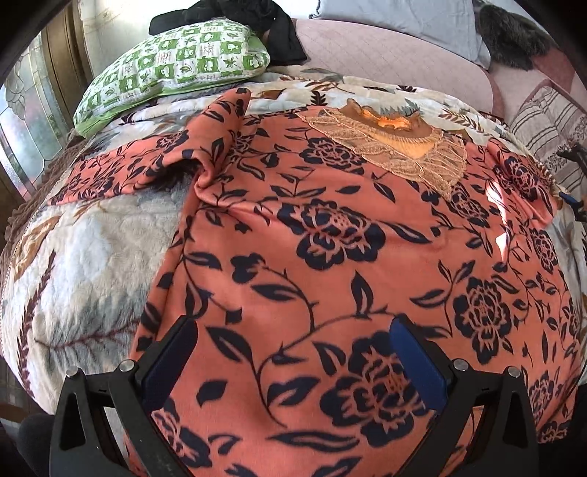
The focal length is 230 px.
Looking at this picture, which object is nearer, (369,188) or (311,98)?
(369,188)

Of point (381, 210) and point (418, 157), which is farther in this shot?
point (418, 157)

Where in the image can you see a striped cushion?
[546, 121]

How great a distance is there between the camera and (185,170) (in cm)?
21.9

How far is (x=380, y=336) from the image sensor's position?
0.125 meters

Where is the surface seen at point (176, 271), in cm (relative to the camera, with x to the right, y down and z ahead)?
(-8.4, 1.4, 14.8)

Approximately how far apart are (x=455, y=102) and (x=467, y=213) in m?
0.522

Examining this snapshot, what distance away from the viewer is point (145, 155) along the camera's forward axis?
23.3 centimetres

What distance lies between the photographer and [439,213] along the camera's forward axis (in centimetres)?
18.4

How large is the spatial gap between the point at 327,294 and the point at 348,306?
0.052 ft

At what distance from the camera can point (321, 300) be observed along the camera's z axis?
0.139 m

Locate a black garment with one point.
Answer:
(256, 22)

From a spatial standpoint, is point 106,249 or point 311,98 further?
point 311,98

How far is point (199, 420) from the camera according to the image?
97 millimetres

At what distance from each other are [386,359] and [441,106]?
61.0cm

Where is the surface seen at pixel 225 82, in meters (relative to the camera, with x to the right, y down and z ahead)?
(-0.152, -0.384, 0.386)

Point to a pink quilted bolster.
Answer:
(385, 55)

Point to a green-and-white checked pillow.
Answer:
(172,69)

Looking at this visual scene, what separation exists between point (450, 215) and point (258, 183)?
0.189 m

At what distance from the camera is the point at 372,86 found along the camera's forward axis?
0.429 metres

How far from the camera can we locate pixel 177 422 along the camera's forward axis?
0.095m
